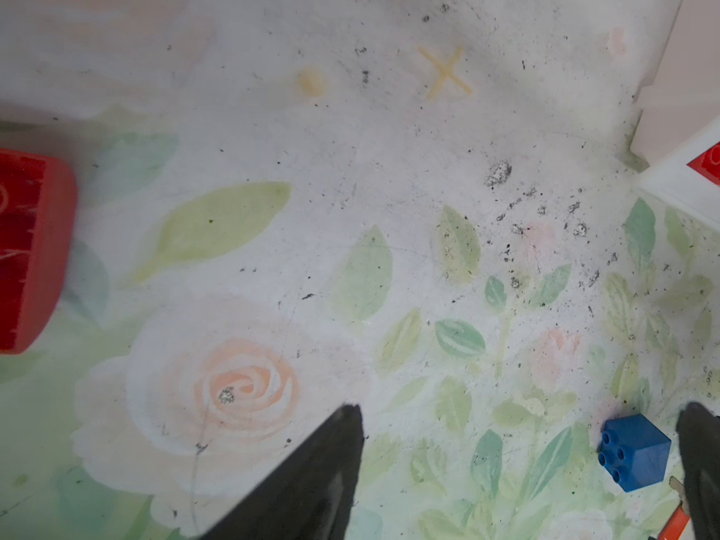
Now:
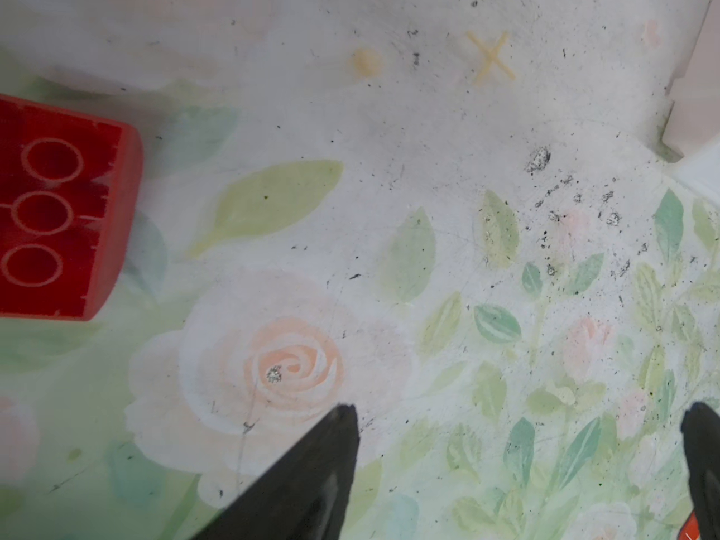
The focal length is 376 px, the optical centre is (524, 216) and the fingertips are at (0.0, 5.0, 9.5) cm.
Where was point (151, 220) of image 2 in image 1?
[90, 247]
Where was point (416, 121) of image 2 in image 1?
[367, 139]
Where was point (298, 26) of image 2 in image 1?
[238, 48]
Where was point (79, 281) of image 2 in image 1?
[10, 315]
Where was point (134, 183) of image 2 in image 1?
[68, 212]
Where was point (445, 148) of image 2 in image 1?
[399, 165]
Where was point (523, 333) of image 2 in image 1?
[488, 346]
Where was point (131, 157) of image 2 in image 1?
[60, 188]
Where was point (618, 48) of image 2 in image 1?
[581, 57]
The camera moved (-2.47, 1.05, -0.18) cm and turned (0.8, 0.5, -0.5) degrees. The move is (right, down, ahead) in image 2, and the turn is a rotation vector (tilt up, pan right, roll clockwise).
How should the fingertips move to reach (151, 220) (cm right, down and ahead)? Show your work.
Match in image 1: (90, 247)
Lens distortion: small
Without the rotation = (90, 247) rotated by (-0.8, -0.5, 0.5) degrees = (81, 249)
Parallax in x = 81 - 151 = -70 px
Pixels from centre = 81 - 524 = -443 px
Depth = (focal length * move right - pixels from centre * move ahead) / parallax = (376 * (-2.47) - (-443) * (-0.18)) / (-70) = (-928.72 - 79.74) / (-70) = -1008.46 / (-70) = 14.4 cm
Right of the camera = (x - centre x) * depth / focal length = (151 - 524) * 14.4 / 376 = -14.3 cm
Down from the camera = (y - centre y) * depth / focal length = (220 - 216) * 14.4 / 376 = 0.2 cm
Offset = (right, down, depth) - fingertips = (-14.3, 0.2, 14.4) - (0.0, 5.0, 9.5) = (-14.3, -4.8, 4.9) cm
Between the fingers? no
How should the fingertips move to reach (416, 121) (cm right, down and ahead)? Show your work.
Match in image 1: (367, 139)
Lens distortion: small
Without the rotation = (367, 139) rotated by (-0.8, -0.5, 0.5) degrees = (364, 143)
Parallax in x = 364 - 416 = -52 px
Pixels from centre = 364 - 524 = -160 px
Depth = (focal length * move right - pixels from centre * move ahead) / parallax = (376 * (-2.47) - (-160) * (-0.18)) / (-52) = (-928.72 - 28.8) / (-52) = -957.52 / (-52) = 18.4 cm
Right of the camera: about -5.3 cm
Down from the camera: about -4.3 cm
Offset = (right, down, depth) - fingertips = (-5.3, -4.3, 18.4) - (0.0, 5.0, 9.5) = (-5.3, -9.3, 8.9) cm
Between the fingers? no
